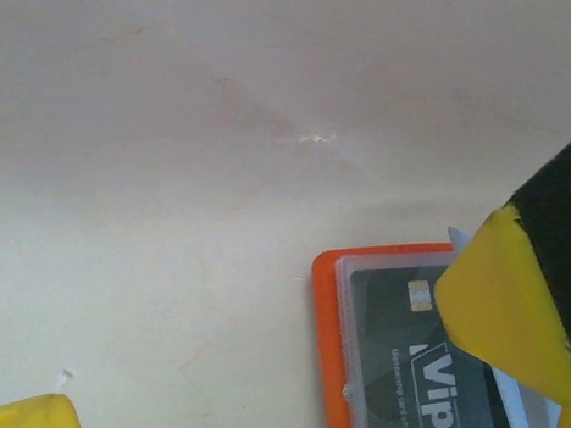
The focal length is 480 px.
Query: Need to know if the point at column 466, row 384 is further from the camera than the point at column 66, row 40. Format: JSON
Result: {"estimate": false}
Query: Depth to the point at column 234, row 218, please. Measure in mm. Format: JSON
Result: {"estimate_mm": 188}
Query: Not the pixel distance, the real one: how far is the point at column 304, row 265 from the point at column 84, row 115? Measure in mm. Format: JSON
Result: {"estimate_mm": 105}
